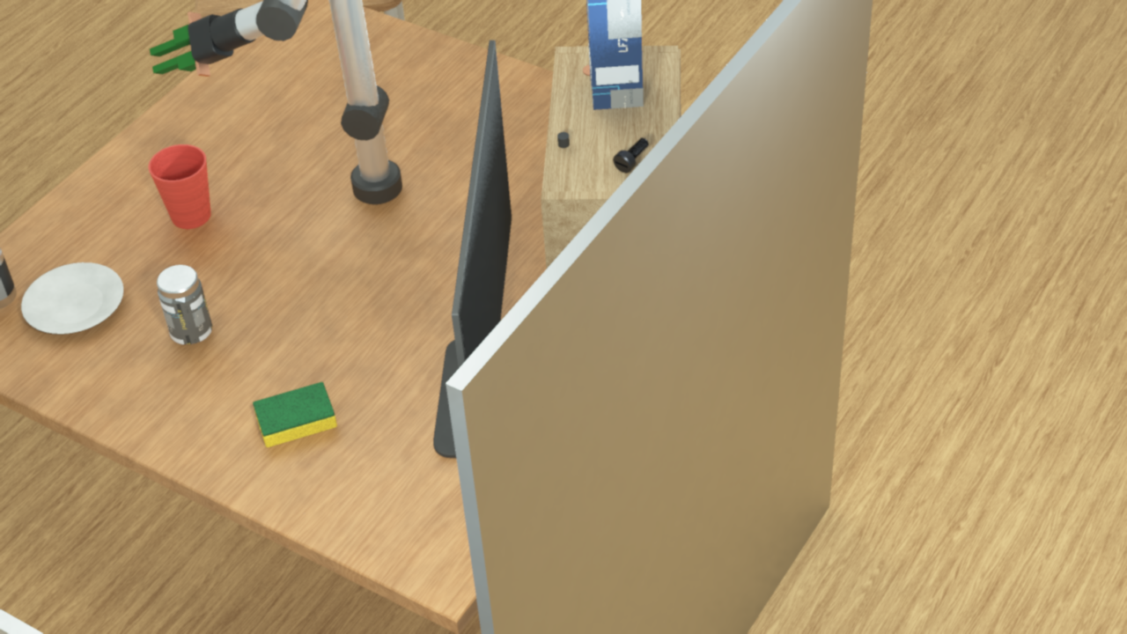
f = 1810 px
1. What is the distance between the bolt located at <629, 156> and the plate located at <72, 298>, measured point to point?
Close to 0.87 m.
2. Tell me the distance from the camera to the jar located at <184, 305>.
2.54 m from the camera.
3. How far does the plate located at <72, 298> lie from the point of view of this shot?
About 2.68 m from the camera.
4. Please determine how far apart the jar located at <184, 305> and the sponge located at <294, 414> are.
roughly 0.24 m
